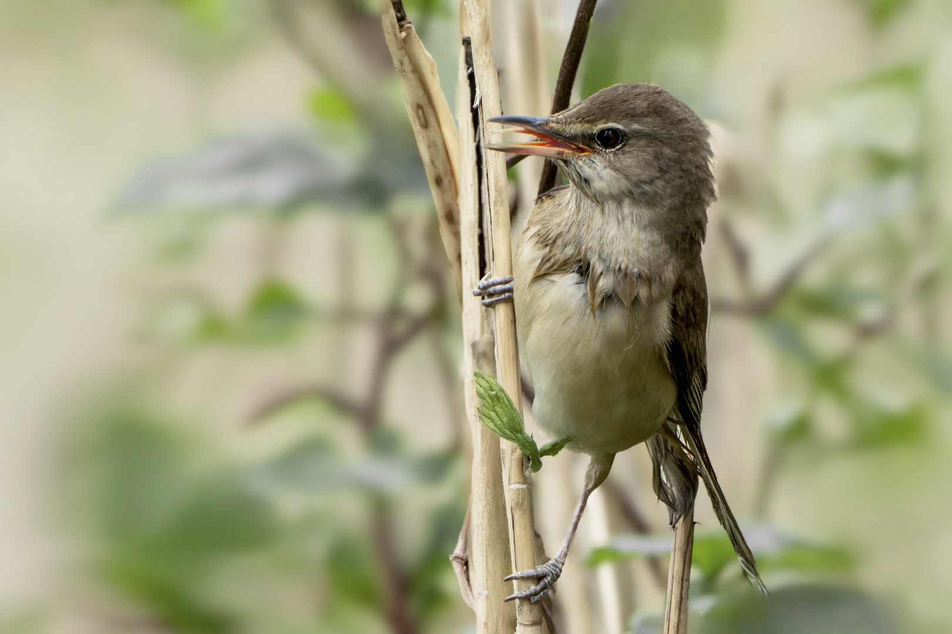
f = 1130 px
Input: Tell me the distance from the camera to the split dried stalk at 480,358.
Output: 8.5 inches
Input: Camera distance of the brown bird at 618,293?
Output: 9.4 inches
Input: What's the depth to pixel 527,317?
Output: 9.7 inches
